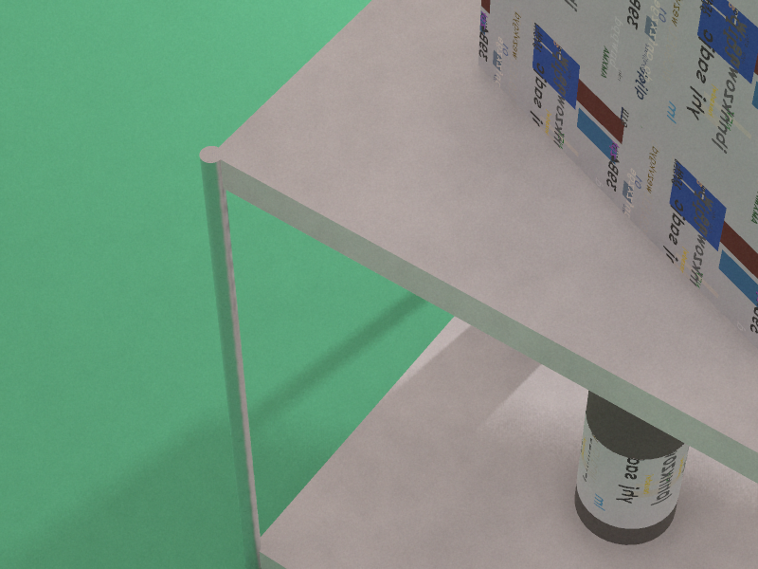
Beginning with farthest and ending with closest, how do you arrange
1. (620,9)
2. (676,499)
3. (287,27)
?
(287,27), (676,499), (620,9)

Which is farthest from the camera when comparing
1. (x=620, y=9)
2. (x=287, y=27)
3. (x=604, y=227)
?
(x=287, y=27)

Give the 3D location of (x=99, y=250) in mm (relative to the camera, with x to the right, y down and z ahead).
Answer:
(-157, -19, 1105)

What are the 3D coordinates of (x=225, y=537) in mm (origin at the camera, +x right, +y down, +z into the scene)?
(-77, 127, 987)

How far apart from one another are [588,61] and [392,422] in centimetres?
35.4

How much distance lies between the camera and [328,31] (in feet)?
3.989

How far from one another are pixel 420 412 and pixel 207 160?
30.6cm

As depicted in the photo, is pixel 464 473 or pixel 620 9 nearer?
pixel 620 9

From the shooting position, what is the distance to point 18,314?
3.534ft

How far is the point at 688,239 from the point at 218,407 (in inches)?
15.90

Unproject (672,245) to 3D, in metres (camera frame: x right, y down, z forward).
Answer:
(0.105, -0.014, 0.704)

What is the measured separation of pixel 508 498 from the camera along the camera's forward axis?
0.981m

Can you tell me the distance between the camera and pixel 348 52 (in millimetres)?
779

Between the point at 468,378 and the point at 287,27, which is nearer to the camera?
the point at 468,378

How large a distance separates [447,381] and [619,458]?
142mm

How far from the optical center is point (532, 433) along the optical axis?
3.300 ft

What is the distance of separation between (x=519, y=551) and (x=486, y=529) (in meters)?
0.020

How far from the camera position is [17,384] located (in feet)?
3.435

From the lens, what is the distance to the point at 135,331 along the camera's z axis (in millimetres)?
1069

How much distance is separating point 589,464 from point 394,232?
0.255 m

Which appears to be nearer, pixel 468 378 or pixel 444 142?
pixel 444 142

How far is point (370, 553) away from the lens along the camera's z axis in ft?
3.155

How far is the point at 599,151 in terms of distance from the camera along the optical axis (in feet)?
2.360
